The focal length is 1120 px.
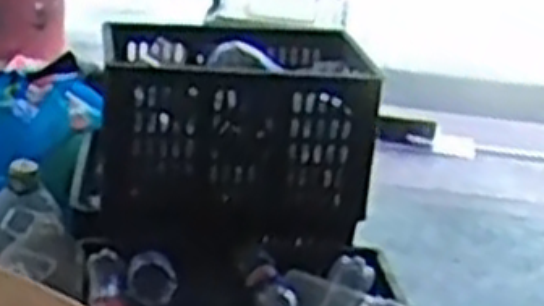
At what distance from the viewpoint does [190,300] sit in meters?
1.591

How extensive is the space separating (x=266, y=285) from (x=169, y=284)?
14.0 centimetres

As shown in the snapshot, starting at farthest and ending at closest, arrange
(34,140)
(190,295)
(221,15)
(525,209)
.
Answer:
(525,209), (221,15), (34,140), (190,295)

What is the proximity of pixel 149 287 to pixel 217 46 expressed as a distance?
50.4cm

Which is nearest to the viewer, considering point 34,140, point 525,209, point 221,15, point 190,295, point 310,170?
point 190,295

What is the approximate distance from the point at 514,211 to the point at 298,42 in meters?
1.105

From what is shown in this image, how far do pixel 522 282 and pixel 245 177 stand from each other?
87.6 centimetres

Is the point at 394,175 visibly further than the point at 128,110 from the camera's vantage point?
Yes

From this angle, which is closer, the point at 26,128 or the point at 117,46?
the point at 117,46

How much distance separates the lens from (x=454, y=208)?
9.179 ft

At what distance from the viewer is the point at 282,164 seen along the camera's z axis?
178.3 centimetres

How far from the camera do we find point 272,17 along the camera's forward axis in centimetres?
236.2

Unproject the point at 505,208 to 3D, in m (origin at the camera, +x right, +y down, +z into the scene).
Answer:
(0.586, 0.138, 2.824)

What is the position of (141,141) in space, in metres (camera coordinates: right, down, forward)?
(-0.204, -0.018, 1.743)

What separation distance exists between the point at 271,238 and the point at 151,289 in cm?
28.8

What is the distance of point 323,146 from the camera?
1.758 m

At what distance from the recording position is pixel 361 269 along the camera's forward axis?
1.652m

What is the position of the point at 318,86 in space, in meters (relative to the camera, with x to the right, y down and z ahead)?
(0.073, -0.106, 1.784)

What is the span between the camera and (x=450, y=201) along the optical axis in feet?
9.309

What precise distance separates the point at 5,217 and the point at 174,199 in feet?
0.871

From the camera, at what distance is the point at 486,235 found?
264.1 centimetres

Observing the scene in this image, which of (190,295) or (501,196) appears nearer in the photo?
(190,295)

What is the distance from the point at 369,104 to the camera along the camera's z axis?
1.757 metres
